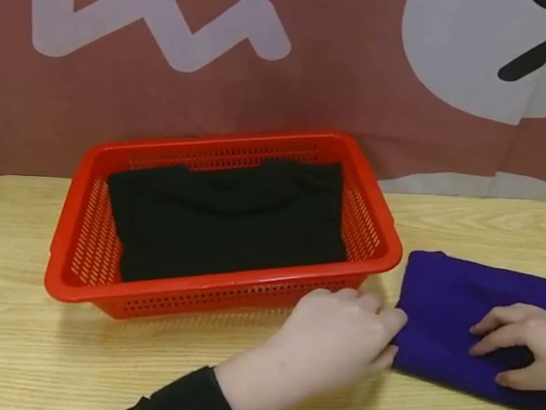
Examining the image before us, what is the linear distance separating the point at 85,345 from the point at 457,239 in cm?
46.9

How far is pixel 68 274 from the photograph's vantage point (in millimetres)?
488

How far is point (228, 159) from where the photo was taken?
2.161 feet

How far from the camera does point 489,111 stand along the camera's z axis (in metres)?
0.581

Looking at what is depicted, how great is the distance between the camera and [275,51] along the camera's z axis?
55.8 centimetres

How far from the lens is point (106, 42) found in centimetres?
56.8

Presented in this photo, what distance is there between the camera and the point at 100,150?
2.046ft

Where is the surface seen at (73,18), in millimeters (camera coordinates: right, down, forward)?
(-221, -230, 550)

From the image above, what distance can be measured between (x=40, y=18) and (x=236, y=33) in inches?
8.57

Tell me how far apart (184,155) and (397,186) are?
1.019ft

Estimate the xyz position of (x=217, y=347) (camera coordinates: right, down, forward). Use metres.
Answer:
(-0.057, 0.166, 0.525)

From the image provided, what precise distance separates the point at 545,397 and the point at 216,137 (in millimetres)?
490

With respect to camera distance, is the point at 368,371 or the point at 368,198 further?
the point at 368,198

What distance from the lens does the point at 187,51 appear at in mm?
563

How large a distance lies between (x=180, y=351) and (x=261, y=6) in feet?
1.367

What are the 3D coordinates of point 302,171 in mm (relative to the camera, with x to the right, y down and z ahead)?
(41, -50, 657)

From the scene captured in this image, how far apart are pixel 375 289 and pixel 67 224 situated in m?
0.350

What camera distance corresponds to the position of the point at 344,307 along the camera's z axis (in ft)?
1.325

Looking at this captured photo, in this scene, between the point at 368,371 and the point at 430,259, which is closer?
the point at 368,371

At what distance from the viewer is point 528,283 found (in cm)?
56.6
